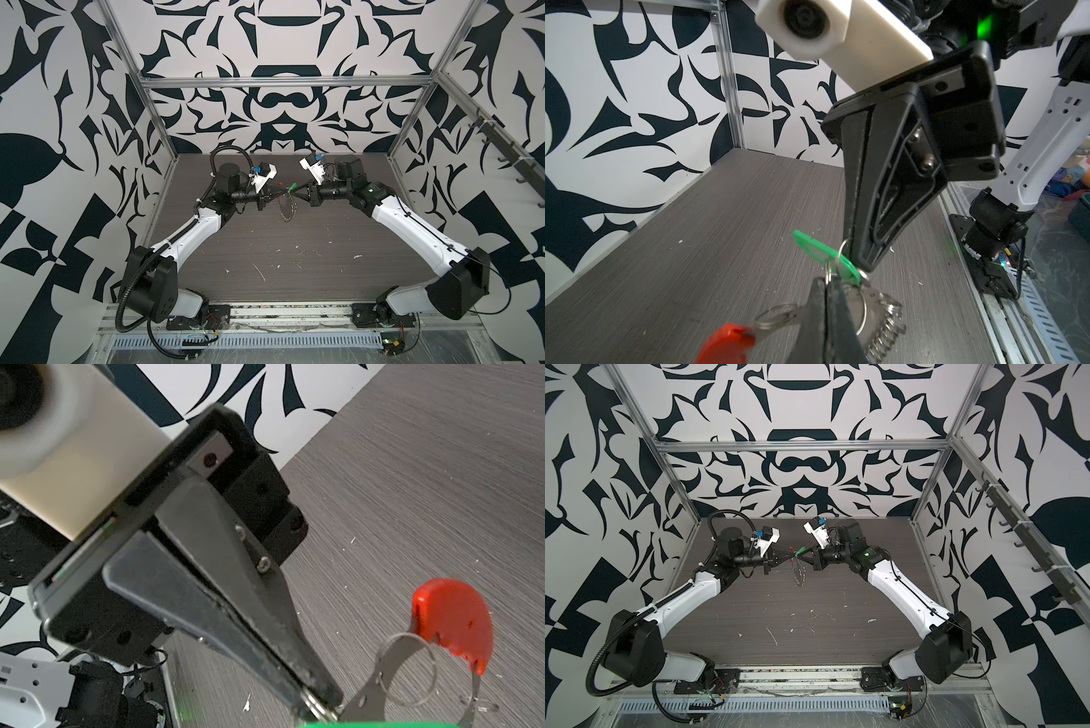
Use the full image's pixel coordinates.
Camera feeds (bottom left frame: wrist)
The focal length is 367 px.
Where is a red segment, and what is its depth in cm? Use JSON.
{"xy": [454, 618], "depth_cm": 14.0}
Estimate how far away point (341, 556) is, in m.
0.504
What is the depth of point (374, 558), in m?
0.474
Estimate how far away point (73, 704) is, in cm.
41.5
